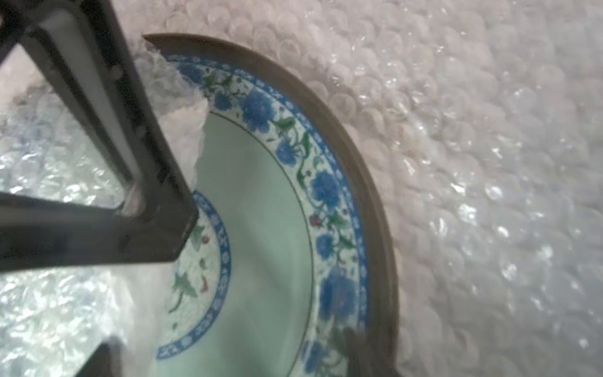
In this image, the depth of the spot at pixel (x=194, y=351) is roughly 13.0 centimetres.
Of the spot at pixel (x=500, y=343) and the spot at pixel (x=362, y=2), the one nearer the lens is the spot at pixel (x=500, y=343).
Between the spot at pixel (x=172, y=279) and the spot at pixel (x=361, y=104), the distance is 8.7 centimetres.
